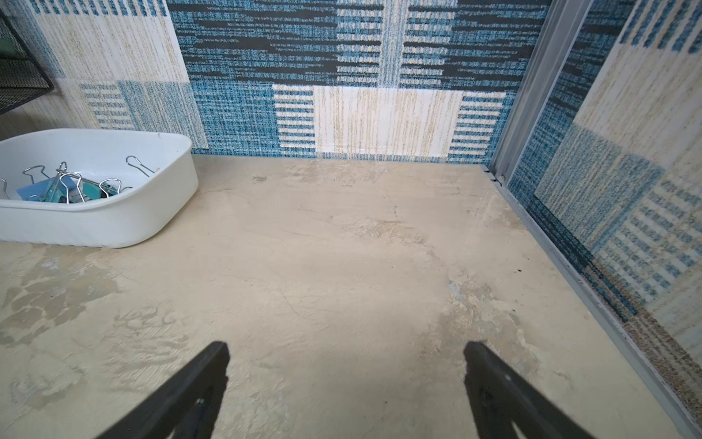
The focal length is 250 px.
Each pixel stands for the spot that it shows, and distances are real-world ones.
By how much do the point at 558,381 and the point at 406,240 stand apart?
168 mm

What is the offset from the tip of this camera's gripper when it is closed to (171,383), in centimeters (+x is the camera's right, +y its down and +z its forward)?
(-5.2, -0.6, -2.4)

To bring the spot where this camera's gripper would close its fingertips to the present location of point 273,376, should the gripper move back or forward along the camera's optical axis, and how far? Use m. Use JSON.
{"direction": "forward", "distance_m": 0.090}

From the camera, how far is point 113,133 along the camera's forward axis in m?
0.35

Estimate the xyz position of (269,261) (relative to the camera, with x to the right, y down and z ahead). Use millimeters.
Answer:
(-84, 44, 269)

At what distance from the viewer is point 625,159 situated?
27.2cm

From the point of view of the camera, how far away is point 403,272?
260 mm

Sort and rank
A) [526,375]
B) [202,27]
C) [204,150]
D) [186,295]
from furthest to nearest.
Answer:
1. [204,150]
2. [202,27]
3. [186,295]
4. [526,375]

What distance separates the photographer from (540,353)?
7.90 inches

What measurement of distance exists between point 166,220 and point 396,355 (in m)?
0.30

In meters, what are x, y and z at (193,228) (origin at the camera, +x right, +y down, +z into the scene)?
(-0.190, 0.013, 0.306)

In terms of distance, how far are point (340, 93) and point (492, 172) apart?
31.6 centimetres

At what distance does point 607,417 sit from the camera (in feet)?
0.56

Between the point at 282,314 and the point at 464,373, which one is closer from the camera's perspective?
the point at 464,373

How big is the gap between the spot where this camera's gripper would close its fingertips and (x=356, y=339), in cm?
12.1

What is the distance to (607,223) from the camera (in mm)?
289

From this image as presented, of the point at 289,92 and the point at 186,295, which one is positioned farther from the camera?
the point at 289,92

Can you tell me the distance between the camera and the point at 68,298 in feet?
0.74

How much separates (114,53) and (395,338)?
0.59 m

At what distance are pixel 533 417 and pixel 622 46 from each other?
41.1 cm

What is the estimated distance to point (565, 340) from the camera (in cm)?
20.9

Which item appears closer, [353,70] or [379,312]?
[379,312]

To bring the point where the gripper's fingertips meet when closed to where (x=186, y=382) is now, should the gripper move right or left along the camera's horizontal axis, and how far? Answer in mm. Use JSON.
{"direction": "left", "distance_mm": 48}

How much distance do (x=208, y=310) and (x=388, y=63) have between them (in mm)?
406

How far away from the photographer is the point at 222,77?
1.382ft

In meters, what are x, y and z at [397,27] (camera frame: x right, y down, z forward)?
(0.076, -0.268, 0.374)

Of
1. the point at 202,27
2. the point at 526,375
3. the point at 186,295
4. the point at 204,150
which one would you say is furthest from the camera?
the point at 204,150
